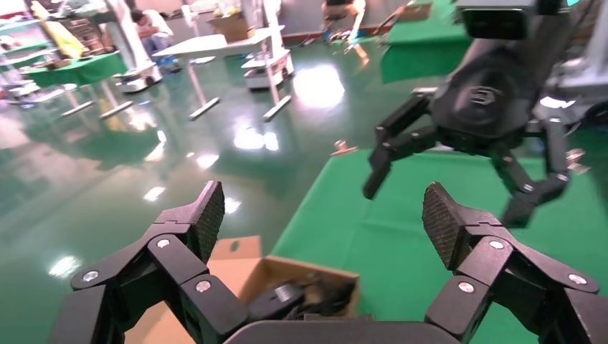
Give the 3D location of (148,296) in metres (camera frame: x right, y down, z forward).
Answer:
(-0.051, 0.040, 0.101)

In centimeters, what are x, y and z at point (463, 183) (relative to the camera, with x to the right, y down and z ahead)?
(36.0, 1.7, 70.5)

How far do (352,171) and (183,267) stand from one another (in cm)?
73.8

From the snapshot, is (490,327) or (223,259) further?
(223,259)

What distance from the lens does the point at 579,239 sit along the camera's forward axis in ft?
1.764

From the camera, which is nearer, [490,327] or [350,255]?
[490,327]

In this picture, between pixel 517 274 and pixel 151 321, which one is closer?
pixel 517 274

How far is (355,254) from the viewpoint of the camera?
0.601 m

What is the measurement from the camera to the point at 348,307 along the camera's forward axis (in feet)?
1.626

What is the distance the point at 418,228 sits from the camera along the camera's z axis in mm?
623

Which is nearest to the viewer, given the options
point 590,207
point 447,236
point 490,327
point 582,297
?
point 582,297

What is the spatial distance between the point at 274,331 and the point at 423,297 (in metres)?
0.507

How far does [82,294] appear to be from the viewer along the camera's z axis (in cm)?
8.3

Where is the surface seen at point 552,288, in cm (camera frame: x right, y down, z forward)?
(7.3, 3.3, 9.1)

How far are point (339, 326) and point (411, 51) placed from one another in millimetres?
1899

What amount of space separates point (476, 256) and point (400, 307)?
45.5 centimetres

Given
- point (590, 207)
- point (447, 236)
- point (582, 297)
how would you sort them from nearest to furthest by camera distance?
1. point (582, 297)
2. point (447, 236)
3. point (590, 207)

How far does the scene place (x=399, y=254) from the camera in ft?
1.909

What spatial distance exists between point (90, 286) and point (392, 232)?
597 mm

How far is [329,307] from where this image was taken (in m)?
0.497

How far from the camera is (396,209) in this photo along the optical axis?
26.68 inches

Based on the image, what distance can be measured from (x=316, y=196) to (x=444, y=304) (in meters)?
0.680

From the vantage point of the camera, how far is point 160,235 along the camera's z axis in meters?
0.111
